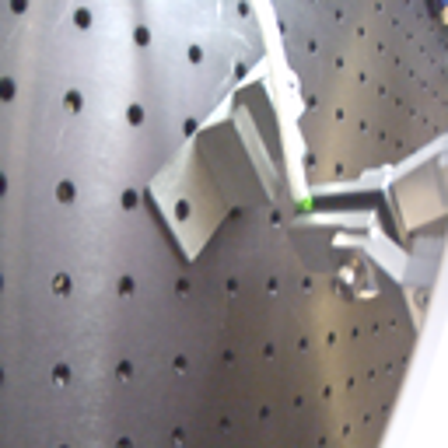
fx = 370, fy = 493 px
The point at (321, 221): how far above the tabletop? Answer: Around 5.0 centimetres
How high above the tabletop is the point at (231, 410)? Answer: Around 0.0 centimetres
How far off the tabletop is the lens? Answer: Around 13.1 centimetres
